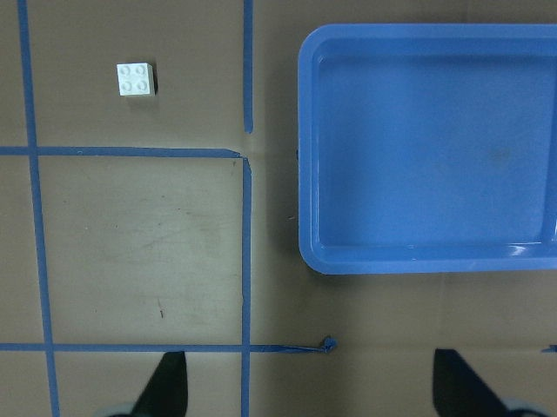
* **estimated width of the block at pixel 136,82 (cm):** 3
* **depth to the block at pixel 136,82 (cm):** 41
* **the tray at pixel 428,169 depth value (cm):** 44
